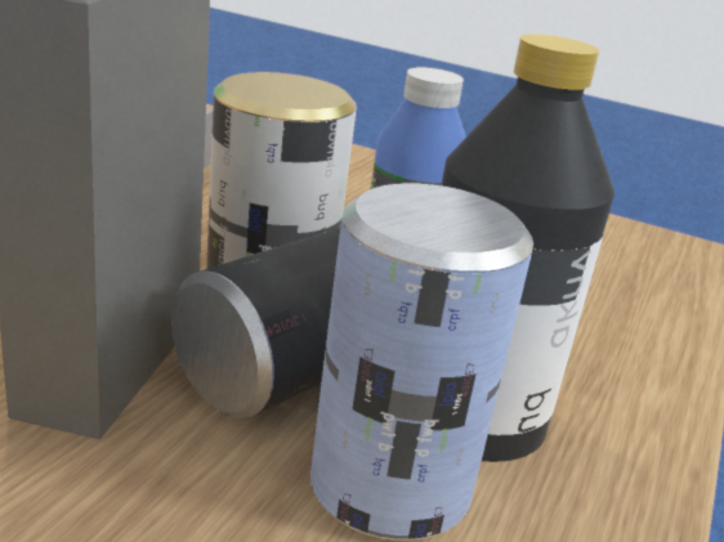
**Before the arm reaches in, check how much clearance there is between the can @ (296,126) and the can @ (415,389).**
approx. 0.117 m

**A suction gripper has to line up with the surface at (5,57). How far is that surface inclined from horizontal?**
approx. 90°

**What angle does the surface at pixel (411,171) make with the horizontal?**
approx. 90°

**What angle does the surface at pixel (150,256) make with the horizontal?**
approx. 90°

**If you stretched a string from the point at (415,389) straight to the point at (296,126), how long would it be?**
approx. 0.183 m

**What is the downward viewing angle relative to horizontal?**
approx. 26°

